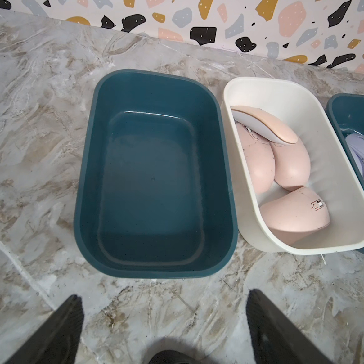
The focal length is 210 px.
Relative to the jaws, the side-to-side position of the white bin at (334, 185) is 24 centimeters to the right.
